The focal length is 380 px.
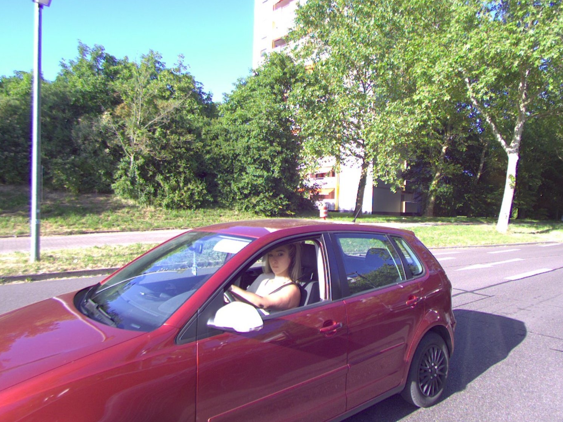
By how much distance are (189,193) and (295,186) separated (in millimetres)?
6895

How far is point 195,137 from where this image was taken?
20369 millimetres

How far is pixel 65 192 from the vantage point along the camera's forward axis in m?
18.6

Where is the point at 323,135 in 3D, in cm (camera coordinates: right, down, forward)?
(260, -447, 2319)

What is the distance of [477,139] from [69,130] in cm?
3365

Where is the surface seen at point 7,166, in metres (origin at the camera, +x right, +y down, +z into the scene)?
(-12.80, -2.00, 17.97)

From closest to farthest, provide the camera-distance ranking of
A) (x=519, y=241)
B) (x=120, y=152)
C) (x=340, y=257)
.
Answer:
1. (x=340, y=257)
2. (x=519, y=241)
3. (x=120, y=152)

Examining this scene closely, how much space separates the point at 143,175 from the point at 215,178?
3882mm

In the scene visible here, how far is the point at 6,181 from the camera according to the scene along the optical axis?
1807cm

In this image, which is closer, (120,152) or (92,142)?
(92,142)

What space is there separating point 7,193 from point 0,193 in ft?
1.00

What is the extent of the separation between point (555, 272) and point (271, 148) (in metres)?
15.9

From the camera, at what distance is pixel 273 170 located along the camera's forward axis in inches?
925

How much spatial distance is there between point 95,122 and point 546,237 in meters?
25.6

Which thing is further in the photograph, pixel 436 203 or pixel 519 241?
pixel 436 203

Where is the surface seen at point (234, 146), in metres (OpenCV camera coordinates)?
(-2.80, -3.73, 22.69)

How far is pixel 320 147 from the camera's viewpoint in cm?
2146

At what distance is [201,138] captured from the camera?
22.5m

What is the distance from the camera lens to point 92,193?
1931 cm

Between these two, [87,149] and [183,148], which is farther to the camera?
[183,148]

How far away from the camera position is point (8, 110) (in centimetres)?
2064

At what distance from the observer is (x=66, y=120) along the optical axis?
2153 cm

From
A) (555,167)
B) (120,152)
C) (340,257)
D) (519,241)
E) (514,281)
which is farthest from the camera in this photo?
(555,167)
